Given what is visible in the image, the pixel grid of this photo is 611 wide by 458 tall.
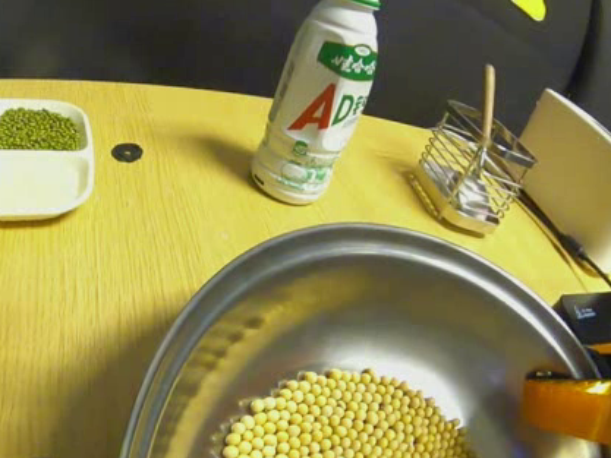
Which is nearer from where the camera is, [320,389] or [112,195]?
[320,389]

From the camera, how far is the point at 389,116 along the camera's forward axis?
774mm

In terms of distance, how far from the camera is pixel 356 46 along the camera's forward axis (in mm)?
304

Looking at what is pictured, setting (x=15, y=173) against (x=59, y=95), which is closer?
(x=15, y=173)

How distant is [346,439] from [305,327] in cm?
6.7

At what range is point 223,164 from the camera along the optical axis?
39.1 centimetres

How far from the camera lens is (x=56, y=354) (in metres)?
0.187

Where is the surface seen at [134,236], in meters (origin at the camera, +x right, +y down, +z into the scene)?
(-0.106, 0.005, 0.277)

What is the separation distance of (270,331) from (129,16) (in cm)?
46.1

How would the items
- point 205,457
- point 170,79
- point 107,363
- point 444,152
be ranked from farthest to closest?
point 170,79, point 444,152, point 107,363, point 205,457

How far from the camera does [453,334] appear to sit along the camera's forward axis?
267 mm

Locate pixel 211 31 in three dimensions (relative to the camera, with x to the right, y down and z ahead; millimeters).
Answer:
(-89, -281, 544)

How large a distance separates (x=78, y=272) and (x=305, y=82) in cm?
21.4

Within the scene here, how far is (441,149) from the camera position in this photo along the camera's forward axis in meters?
0.477

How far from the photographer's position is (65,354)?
0.189 metres

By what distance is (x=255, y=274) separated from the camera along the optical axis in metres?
0.180

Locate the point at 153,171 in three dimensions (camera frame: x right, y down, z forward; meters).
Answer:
(-0.114, -0.050, 0.343)

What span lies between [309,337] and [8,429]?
0.149 m

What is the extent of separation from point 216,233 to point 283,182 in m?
0.084

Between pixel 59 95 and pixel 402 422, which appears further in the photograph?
pixel 59 95

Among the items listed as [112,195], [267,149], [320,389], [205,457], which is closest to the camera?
[205,457]

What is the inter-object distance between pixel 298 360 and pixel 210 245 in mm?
112

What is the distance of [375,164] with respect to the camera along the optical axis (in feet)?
1.667
